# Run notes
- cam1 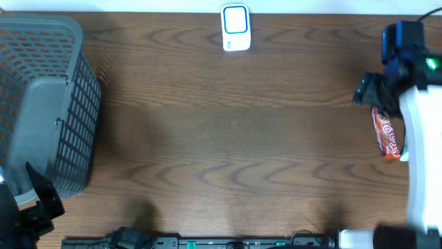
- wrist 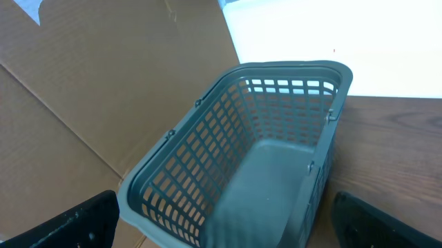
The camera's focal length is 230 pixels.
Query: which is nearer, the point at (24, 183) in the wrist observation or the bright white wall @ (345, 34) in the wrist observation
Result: The point at (24, 183) in the wrist observation.
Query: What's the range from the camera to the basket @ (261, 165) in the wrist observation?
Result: Roughly 64.5 cm.
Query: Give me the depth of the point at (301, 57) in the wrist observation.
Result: Roughly 75.2 cm.
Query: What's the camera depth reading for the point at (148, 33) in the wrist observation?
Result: Roughly 54.6 cm.
